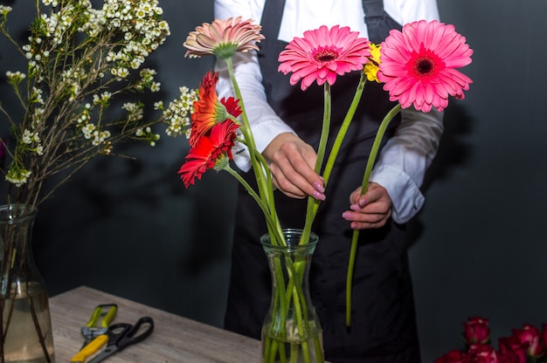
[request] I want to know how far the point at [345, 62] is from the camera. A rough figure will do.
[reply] The point at [345, 62] is at a depth of 1107 mm.
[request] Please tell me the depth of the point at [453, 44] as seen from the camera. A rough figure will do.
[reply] The camera is separated from the point at [453, 44] by 1079 mm.
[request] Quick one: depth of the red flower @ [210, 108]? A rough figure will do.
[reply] The red flower @ [210, 108] lies at roughly 1182 mm from the camera.
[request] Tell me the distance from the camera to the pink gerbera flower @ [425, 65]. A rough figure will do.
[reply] The camera sees the pink gerbera flower @ [425, 65] at a depth of 1084 mm.
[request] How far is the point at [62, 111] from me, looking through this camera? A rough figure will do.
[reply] From the lens, the point at [62, 111] is about 1346 mm away.
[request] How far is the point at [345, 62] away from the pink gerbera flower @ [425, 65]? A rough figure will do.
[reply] The 3D distance between the point at [345, 62] and the pink gerbera flower @ [425, 65] comes to 95 mm.
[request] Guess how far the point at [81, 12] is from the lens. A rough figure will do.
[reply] The distance from the camera to the point at [81, 12] is 1318 mm.
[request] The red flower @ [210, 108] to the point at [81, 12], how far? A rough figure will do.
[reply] distance from the red flower @ [210, 108] to the point at [81, 12] is roughly 279 mm
